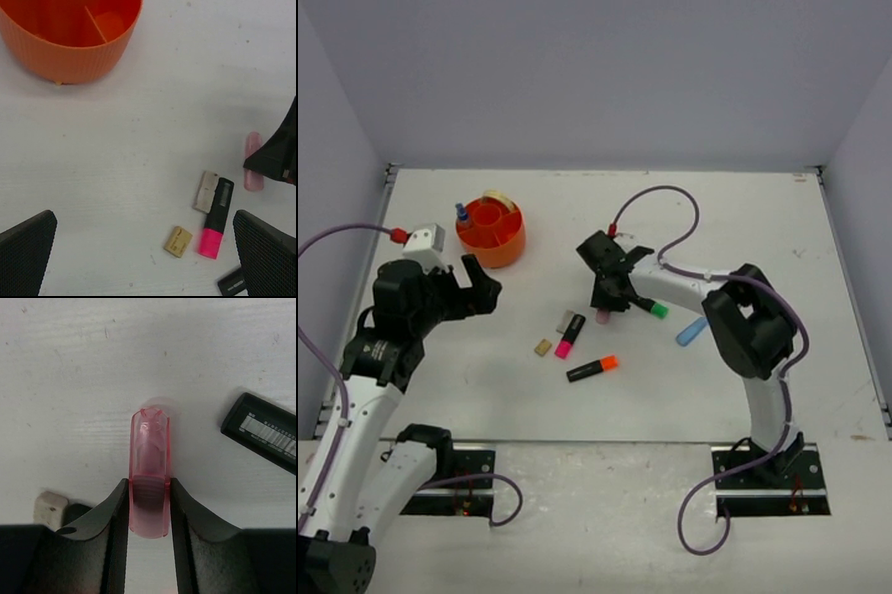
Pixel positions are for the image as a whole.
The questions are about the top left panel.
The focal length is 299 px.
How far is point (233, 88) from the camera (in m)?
0.442
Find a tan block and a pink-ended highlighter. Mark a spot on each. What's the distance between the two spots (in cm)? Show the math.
Tan block: at (177, 241), depth ≈ 35.9 cm
Pink-ended highlighter: at (215, 217), depth ≈ 37.8 cm
Gap across the image ≈ 5.7 cm
Depth gap = 37.8 - 35.9 = 1.9 cm
Total distance = √(gap across the image² + depth gap²) = √(5.7² + 1.9²) = 6.0 cm
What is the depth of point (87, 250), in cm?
33.4
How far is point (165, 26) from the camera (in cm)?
42.3
